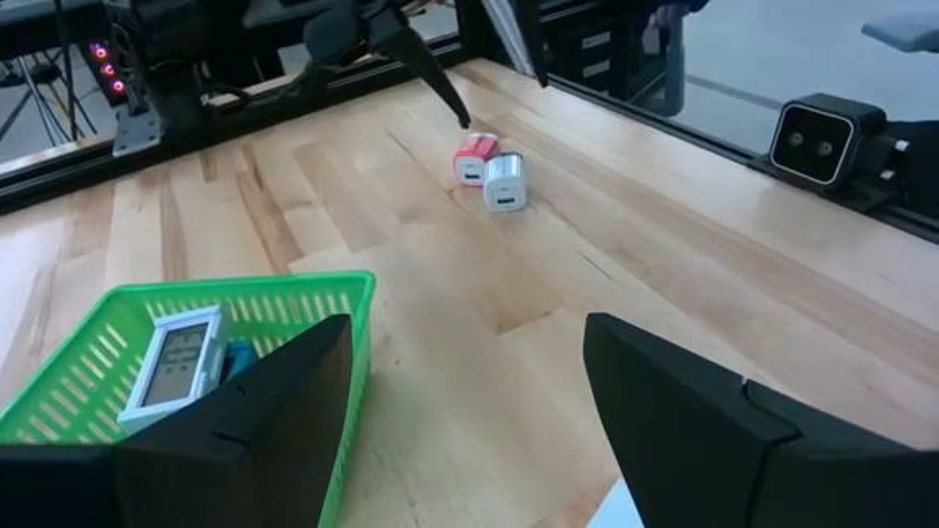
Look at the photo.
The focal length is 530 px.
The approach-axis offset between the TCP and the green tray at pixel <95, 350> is 13 centimetres.
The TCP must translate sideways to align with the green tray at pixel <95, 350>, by 17 centimetres to the left.
